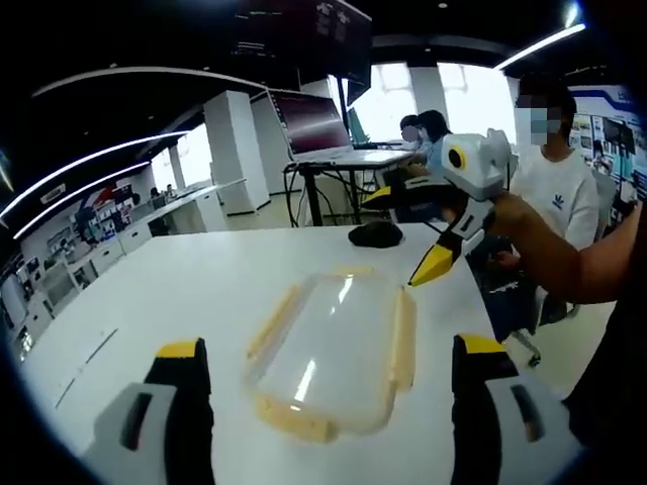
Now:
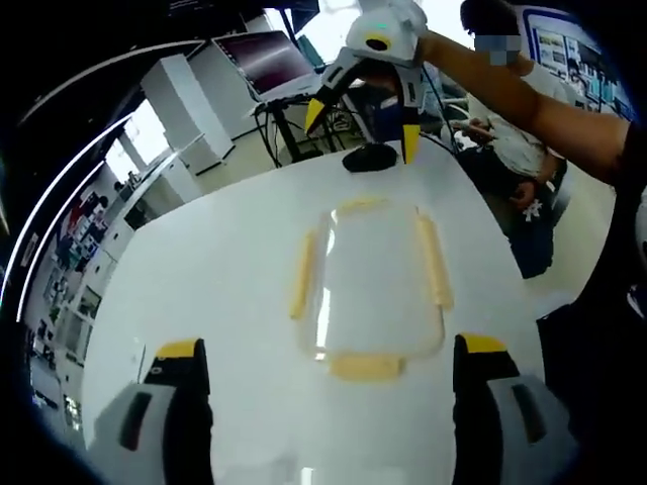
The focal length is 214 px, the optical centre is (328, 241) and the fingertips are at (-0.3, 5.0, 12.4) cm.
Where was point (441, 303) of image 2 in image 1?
[396, 380]
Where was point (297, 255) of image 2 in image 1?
[276, 303]
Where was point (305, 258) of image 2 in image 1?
[280, 307]
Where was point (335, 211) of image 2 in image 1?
[324, 274]
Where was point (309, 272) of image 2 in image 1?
[279, 320]
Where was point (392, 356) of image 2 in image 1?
[323, 416]
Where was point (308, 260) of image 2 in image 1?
[282, 308]
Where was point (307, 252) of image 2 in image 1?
[284, 302]
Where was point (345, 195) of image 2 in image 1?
[339, 263]
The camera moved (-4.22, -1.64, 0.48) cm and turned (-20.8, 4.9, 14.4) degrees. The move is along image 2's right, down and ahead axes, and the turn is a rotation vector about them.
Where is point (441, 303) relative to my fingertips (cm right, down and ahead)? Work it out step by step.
Same point in image 1: (396, 380)
Lens distortion: noticeable, but triangulation still works here
Without the rotation = (396, 380) rotated by (20.8, -4.9, -14.4) degrees = (387, 271)
Parallax in x = 387 − 441 = -54 px
Pixels from centre = 387 − 328 = 59 px
Depth = (focal length × move right − pixels from centre × move ahead) ÷ parallax = (214 × (-4.22) − 59 × 0.48) ÷ (-54) = (-903.08 − 28.32) ÷ (-54) = -931.4 ÷ (-54) = 17.2 cm
Right of the camera ≈ 10.4 cm
Down from the camera ≈ 5.8 cm
From the fingertips = (right, down, depth) − fingertips = (10.4, 5.8, 17.2) − (-0.3, 5.0, 12.4) = (10.7, 0.8, 4.8) cm
Would the fingertips close on that exact spot? no
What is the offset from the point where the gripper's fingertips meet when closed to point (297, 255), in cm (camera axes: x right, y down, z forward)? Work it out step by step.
Same point in image 1: (276, 303)
Lens distortion: small
Without the rotation = (276, 303) rotated by (20.8, -4.9, -14.4) degrees = (266, 238)
Parallax in x = 266 − 297 = -31 px
Pixels from centre = 266 − 328 = -62 px
Depth = (focal length × move right − pixels from centre × move ahead) ÷ parallax = (214 × (-4.22) − (-62) × 0.48) ÷ (-31) = (-903.08 − (-29.76)) ÷ (-31) = -873.32 ÷ (-31) = 28.2 cm
Right of the camera = (x − centre x) × depth ÷ focal length = (297 − 328) × 28.2 ÷ 214 = -4.1 cm
Down from the camera = (y − centre y) × depth ÷ focal length = (255 − 241) × 28.2 ÷ 214 = 1.8 cm
From the fingertips = (right, down, depth) − fingertips = (-4.1, 1.8, 28.2) − (-0.3, 5.0, 12.4) = (-3.8, -3.2, 15.8) cm
Would the fingertips close on that exact spot? no
